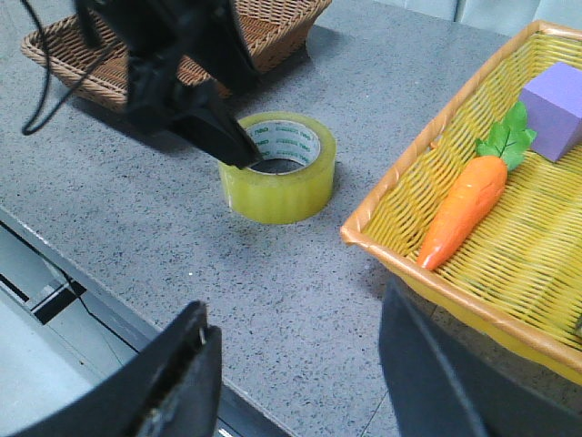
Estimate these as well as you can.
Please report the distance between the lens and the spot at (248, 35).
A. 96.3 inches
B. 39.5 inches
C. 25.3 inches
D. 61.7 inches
C. 25.3 inches
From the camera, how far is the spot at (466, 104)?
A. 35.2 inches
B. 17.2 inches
B. 17.2 inches
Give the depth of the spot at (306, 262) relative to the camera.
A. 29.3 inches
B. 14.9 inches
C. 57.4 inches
B. 14.9 inches
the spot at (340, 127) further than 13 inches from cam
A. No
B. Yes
B. Yes
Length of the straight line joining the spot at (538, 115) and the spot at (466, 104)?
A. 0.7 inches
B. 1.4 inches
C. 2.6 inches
C. 2.6 inches
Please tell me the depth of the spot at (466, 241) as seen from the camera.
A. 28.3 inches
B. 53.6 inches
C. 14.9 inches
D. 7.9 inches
C. 14.9 inches
